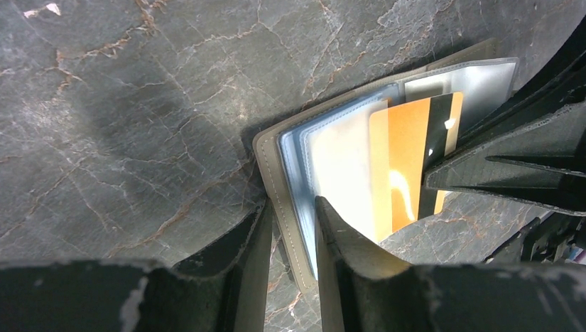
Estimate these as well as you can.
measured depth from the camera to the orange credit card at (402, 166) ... 17.2 cm
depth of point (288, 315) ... 19.0 cm
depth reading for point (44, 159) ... 10.4 cm
